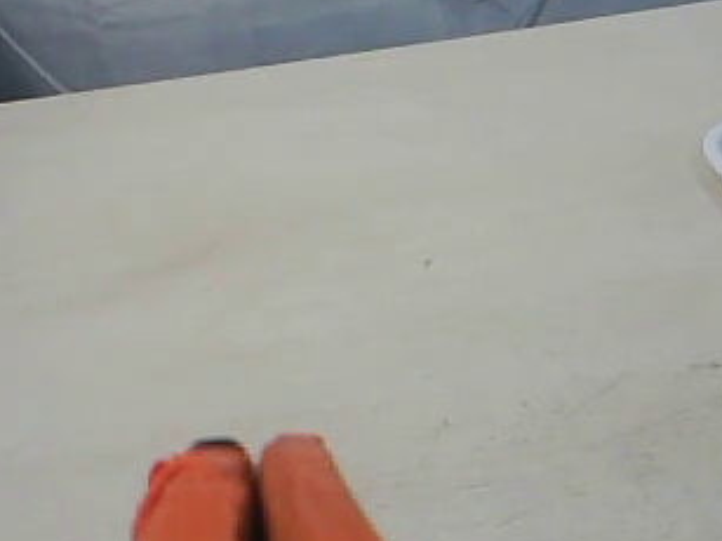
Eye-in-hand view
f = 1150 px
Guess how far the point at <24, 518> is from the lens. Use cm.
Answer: Looks like 39.4cm.
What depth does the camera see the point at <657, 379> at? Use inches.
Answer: 17.1in.
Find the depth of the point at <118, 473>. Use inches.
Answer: 16.1in.
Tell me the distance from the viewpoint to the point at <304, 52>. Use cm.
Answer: 76.3cm.
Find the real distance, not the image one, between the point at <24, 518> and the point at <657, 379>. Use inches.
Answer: Just about 9.0in.
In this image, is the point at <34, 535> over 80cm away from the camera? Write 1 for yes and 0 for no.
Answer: 0
